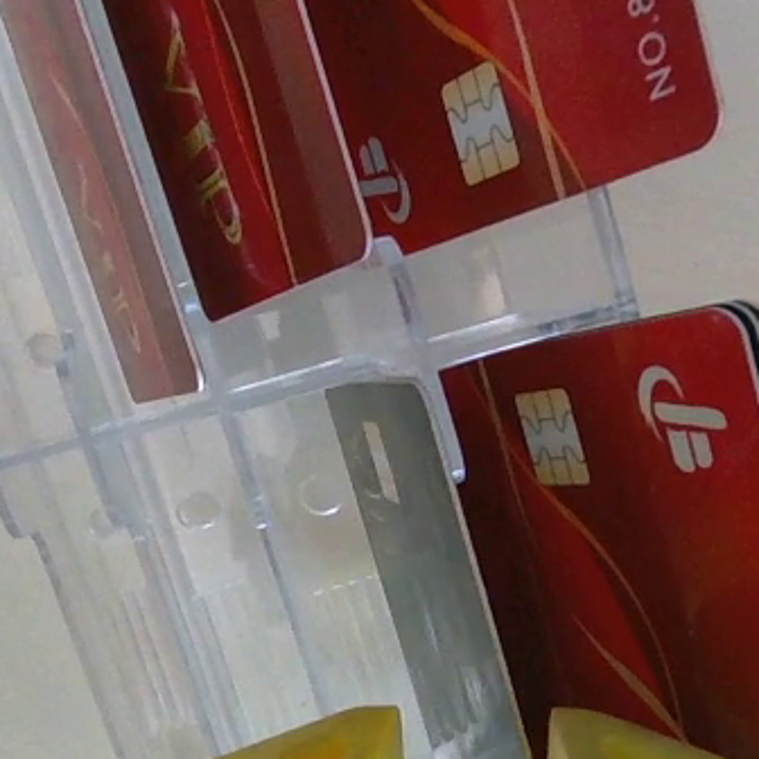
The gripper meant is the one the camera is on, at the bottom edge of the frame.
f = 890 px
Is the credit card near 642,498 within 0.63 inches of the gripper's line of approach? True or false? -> false
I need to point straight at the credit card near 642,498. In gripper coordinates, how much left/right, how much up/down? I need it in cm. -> Move 1.6 centimeters right and 2.8 centimeters up.
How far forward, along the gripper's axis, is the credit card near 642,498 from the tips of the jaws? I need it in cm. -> Around 0.5 centimeters forward.
